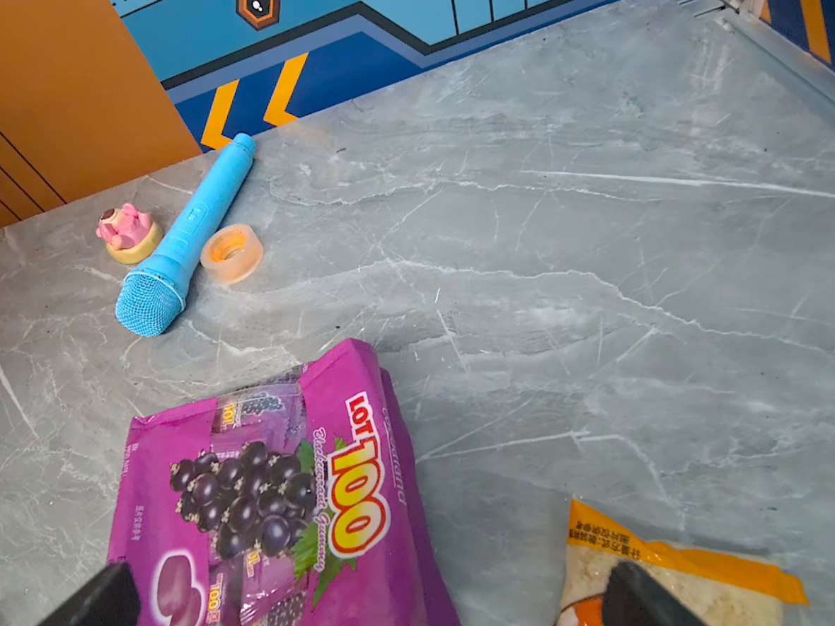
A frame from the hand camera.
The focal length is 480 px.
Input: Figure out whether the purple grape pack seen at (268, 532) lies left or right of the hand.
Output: left
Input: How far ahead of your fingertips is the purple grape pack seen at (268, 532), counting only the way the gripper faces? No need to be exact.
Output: 0.09 metres
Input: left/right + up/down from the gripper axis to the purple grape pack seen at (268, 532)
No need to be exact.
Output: 0.04 metres to the left, then 0.09 metres down
